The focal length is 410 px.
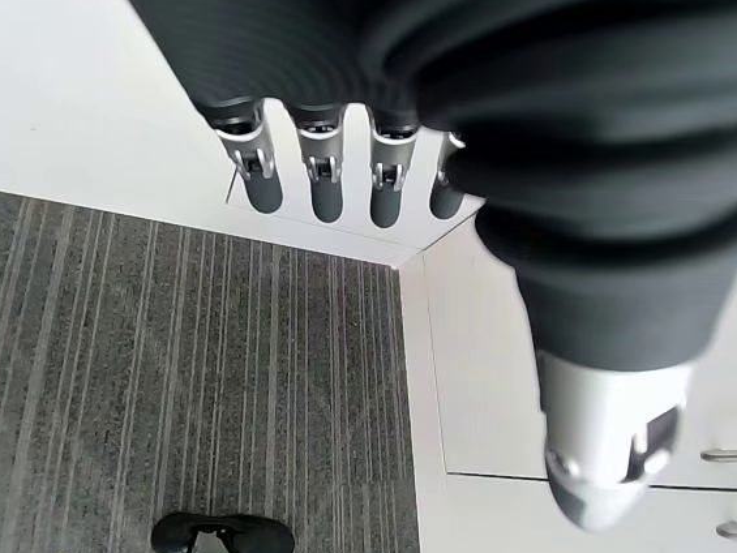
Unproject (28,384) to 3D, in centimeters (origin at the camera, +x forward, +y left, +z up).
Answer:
(51.7, 42.4, -13.5)

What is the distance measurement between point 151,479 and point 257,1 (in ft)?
2.057

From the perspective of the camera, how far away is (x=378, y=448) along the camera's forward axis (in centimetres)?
69.0

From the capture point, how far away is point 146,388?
0.572m

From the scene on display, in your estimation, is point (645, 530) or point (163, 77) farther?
point (163, 77)

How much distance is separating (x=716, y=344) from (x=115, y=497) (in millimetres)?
689

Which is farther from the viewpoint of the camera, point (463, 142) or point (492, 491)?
point (492, 491)

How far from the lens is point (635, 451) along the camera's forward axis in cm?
5.9

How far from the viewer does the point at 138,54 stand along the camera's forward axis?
1.385 feet

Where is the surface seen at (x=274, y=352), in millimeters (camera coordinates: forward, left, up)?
(671, 156, -126)

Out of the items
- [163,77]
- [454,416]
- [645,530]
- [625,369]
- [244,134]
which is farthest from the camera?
[454,416]

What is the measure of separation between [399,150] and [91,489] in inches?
23.34

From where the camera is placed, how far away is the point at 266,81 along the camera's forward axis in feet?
0.262

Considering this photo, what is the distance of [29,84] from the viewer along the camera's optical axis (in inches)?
17.90

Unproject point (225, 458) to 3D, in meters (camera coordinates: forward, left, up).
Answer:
(0.581, 0.209, -0.265)

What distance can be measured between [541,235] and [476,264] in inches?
24.57

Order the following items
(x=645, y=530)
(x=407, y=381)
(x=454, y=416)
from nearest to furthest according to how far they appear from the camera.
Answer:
(x=645, y=530) → (x=454, y=416) → (x=407, y=381)

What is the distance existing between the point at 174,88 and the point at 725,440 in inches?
24.64

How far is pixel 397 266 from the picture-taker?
2.798 feet

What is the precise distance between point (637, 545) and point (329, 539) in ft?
1.409

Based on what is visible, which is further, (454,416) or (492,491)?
(454,416)

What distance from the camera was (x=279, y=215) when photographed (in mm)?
680

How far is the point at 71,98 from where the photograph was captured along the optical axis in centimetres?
47.2
